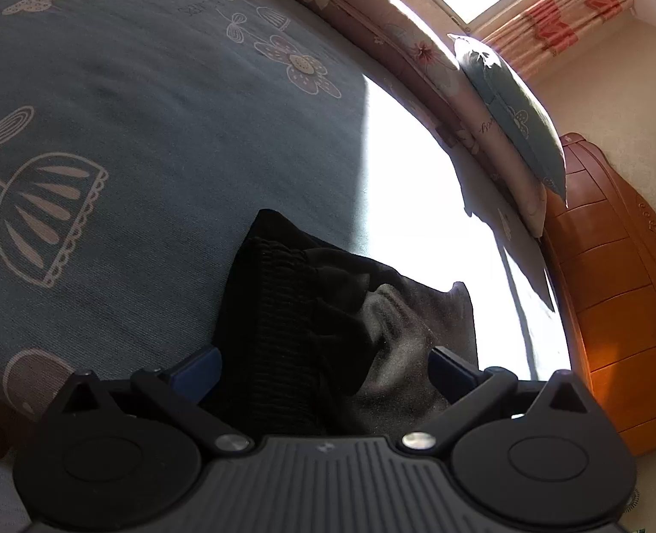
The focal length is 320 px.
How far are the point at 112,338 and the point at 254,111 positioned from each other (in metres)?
0.280

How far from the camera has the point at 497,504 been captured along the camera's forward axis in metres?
0.037

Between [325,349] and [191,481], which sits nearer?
[191,481]

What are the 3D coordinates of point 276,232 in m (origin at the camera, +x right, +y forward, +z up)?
(-0.039, 0.242, 0.026)

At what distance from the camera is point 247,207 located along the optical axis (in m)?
0.260

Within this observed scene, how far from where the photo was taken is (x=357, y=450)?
58 mm

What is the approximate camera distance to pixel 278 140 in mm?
326

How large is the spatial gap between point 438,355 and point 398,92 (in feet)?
2.716

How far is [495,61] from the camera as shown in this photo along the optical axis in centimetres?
76.3

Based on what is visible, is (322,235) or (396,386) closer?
(396,386)

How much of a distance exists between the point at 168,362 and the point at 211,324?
0.041 metres

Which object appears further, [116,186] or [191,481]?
[116,186]

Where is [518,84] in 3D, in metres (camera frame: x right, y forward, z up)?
(0.658, 0.821, 0.634)

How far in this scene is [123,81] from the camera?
221mm

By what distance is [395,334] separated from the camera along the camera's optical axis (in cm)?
26.7

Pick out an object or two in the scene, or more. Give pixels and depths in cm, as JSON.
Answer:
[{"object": "blue bedsheet", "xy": [136, 178], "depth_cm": 20.2}, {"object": "pillow", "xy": [517, 114], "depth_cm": 85.3}]

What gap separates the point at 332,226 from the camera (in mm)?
318

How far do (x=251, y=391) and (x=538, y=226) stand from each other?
140.5 centimetres
